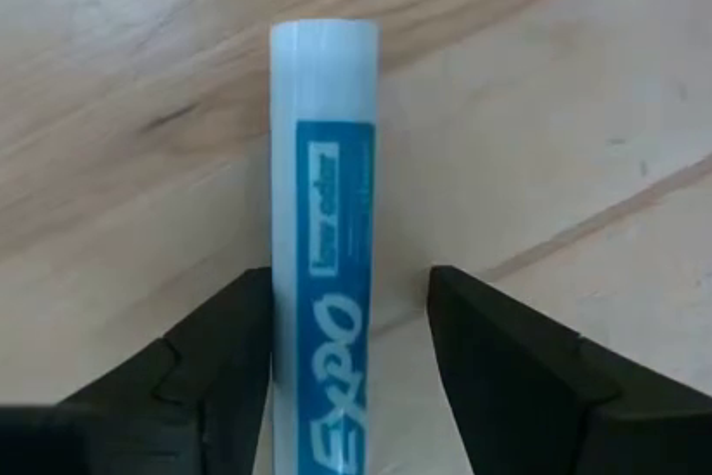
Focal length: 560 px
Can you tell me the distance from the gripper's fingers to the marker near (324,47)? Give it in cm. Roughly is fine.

5 centimetres.

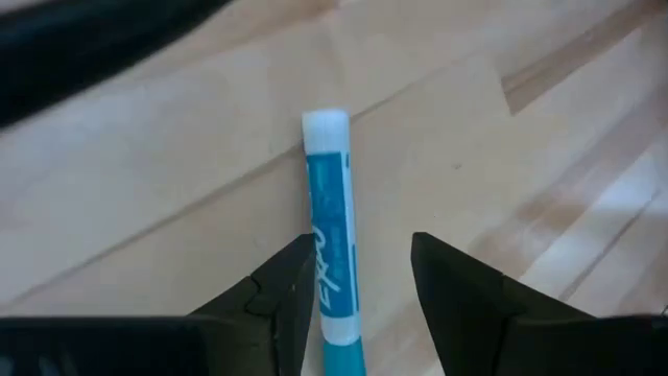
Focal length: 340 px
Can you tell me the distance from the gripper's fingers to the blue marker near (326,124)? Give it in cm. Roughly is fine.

5 centimetres.

